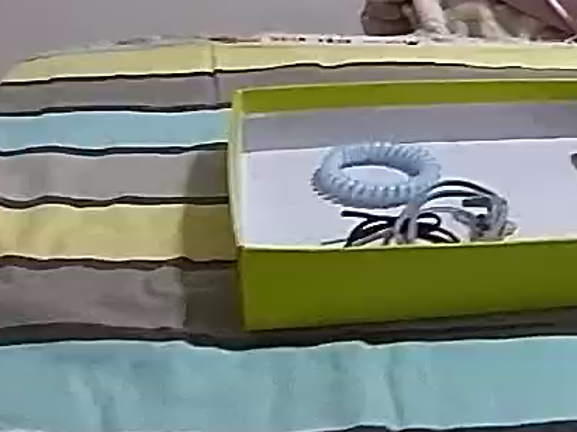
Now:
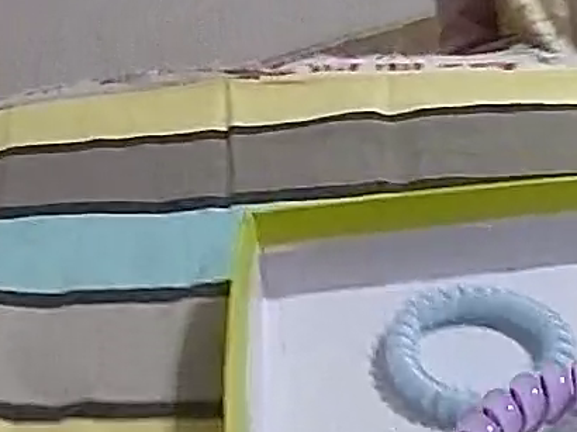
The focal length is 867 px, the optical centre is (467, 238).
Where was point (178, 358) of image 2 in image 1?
[186, 178]
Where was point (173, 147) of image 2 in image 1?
[176, 80]
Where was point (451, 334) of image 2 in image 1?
[362, 168]
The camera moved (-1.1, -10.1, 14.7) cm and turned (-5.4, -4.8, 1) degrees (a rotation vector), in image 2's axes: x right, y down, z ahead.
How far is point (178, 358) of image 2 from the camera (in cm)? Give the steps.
Match in image 1: (186, 178)
Lens distortion: too large to triangulate
Depth ≈ 25.5 cm
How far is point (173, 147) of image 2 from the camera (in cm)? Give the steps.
Match in image 1: (176, 80)
Lens distortion: too large to triangulate
Depth ≈ 35.2 cm
